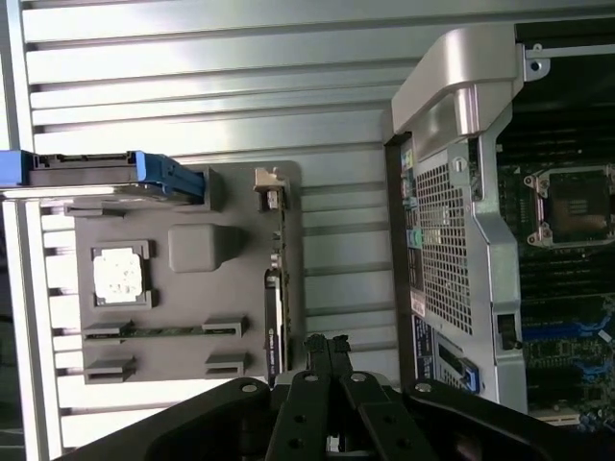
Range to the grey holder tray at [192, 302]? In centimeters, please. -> ~36.5 centimeters.
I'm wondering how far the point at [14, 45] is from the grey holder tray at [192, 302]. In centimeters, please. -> ~30.6 centimeters.
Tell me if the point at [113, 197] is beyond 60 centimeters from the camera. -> No.
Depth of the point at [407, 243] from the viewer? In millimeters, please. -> ~352 millimeters.
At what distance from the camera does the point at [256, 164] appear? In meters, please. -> ~0.366 meters.
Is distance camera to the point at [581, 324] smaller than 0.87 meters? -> Yes.
